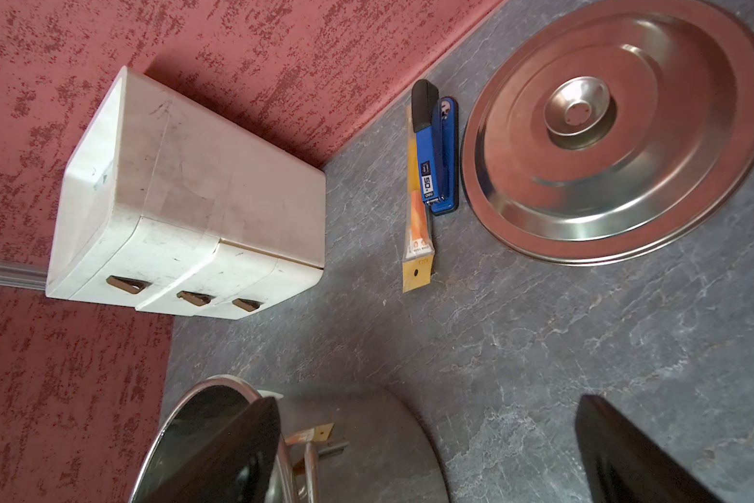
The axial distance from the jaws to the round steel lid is 23.7 cm.
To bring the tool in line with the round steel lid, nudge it right.
